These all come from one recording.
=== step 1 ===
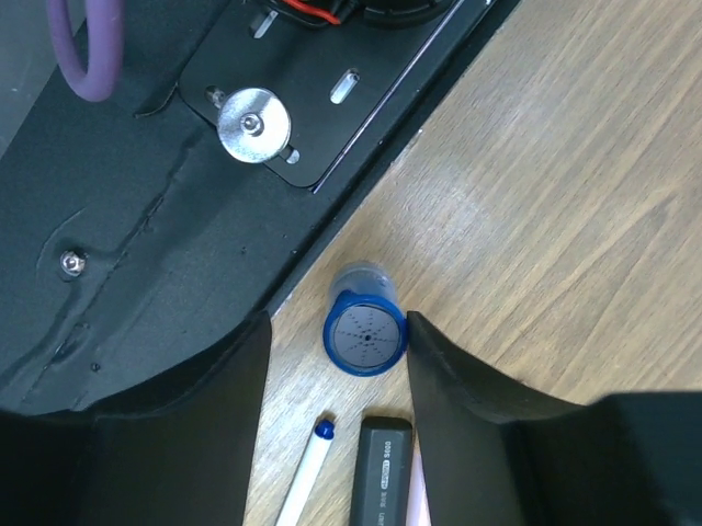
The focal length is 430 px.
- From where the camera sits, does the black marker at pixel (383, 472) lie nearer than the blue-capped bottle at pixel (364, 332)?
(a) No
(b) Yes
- a
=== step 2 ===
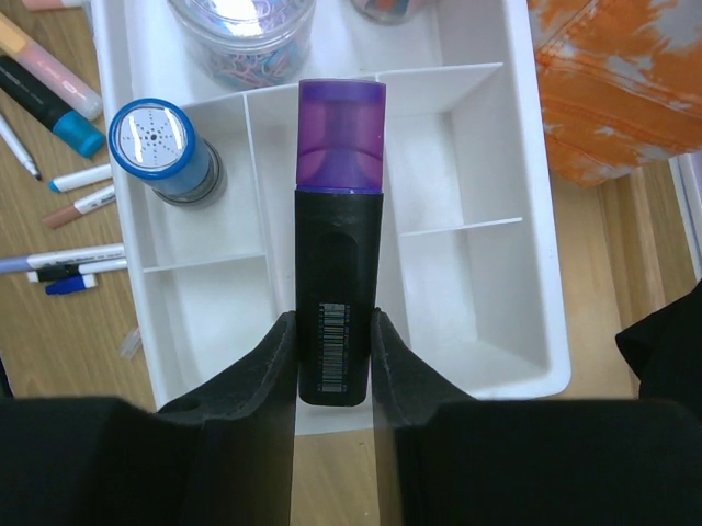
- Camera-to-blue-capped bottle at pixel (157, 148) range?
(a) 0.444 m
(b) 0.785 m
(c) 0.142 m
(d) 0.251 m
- c
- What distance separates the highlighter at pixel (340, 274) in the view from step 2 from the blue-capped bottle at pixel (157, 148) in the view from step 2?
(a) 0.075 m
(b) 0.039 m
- a
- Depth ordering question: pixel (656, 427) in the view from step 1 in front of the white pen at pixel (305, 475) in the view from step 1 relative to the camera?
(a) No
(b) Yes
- b
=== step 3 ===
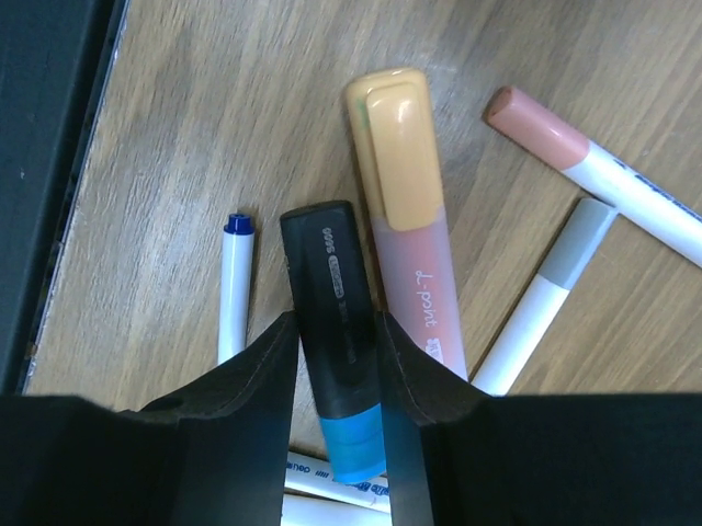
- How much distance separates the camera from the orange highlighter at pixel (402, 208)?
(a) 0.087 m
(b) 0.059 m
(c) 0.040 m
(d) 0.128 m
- d
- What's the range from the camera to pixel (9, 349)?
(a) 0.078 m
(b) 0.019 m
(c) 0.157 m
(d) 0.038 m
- c
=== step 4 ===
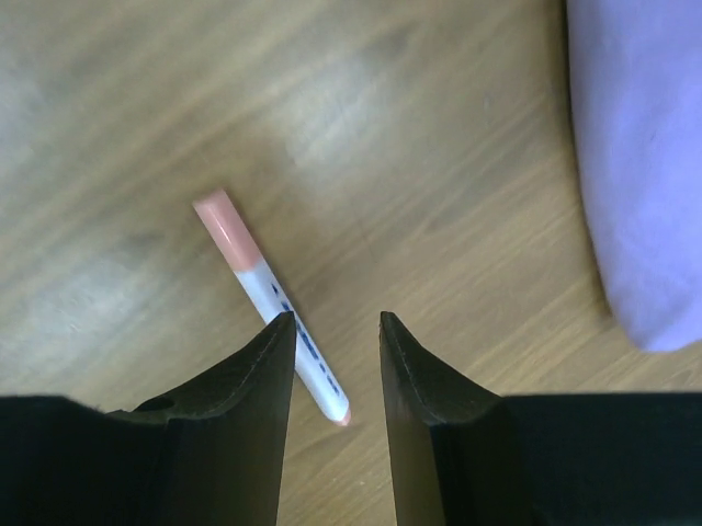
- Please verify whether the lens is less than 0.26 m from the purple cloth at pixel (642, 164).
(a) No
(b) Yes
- b
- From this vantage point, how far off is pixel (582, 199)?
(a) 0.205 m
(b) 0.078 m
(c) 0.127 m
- a
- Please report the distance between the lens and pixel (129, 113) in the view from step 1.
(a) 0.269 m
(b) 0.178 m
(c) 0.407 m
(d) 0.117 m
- b
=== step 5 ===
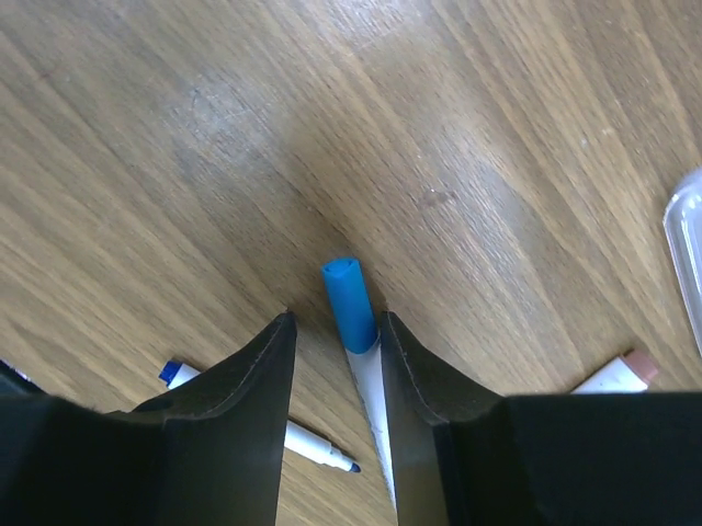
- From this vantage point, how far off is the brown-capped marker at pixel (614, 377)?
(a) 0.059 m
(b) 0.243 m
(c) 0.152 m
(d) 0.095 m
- c
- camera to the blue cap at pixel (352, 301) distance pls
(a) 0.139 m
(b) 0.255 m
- a
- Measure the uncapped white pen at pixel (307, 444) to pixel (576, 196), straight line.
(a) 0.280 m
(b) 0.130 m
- b
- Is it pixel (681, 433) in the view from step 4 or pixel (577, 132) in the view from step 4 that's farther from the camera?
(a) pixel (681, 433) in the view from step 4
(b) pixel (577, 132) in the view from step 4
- b
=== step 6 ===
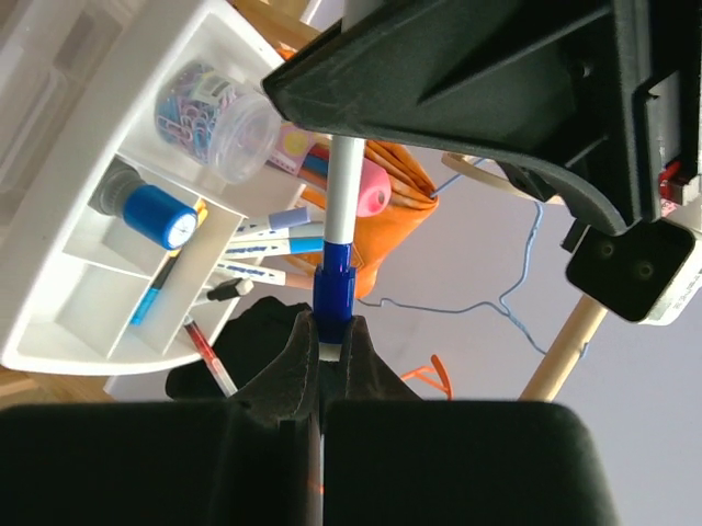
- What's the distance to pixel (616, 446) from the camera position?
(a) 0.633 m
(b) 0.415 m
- a
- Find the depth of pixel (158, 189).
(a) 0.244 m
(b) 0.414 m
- a
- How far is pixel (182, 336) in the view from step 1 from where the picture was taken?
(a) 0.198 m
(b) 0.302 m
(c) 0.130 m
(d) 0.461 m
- a
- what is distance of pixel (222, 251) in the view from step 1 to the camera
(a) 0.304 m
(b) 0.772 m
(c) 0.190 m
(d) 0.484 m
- c
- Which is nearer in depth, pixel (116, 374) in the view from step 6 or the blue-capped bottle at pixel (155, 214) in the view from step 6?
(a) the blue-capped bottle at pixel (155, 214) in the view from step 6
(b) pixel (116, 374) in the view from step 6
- a
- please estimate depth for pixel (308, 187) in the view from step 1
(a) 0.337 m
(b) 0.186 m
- b
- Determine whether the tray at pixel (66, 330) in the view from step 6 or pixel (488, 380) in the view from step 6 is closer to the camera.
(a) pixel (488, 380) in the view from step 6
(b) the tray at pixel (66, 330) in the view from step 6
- b
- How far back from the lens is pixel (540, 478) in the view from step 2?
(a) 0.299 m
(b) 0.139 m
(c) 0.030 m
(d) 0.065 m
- c
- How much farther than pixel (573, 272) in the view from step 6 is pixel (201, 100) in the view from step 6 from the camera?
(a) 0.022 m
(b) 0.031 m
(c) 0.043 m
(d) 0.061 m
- d
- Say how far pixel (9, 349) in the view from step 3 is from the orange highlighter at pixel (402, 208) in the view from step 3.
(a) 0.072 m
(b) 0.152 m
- b
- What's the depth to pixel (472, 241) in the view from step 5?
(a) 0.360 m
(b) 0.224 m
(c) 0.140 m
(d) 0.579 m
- c
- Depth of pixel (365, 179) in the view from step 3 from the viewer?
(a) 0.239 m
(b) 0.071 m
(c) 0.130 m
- c
